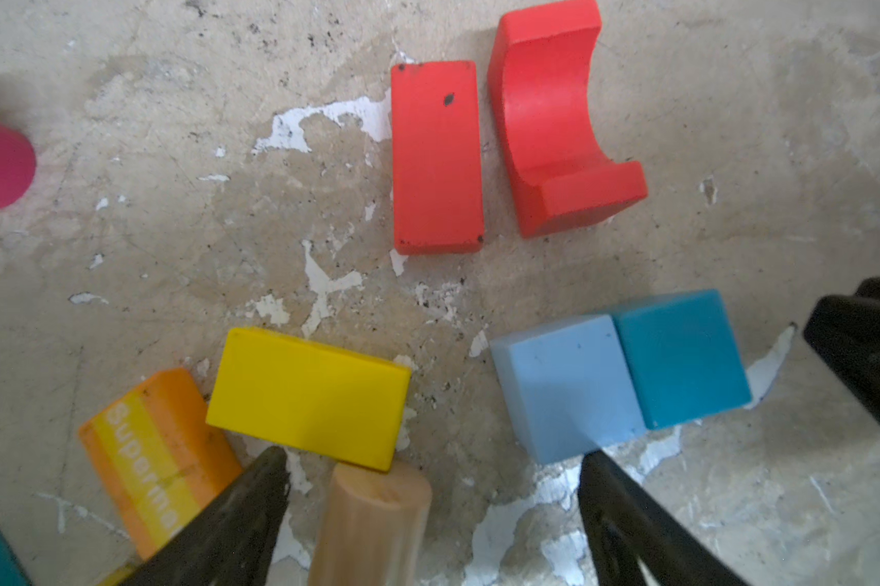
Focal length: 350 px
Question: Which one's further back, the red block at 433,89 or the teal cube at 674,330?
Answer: The red block.

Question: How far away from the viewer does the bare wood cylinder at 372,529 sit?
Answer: 89 mm.

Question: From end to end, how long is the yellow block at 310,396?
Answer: 58 mm.

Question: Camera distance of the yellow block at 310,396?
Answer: 106 mm.

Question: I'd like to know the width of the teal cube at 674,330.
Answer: 29 mm.

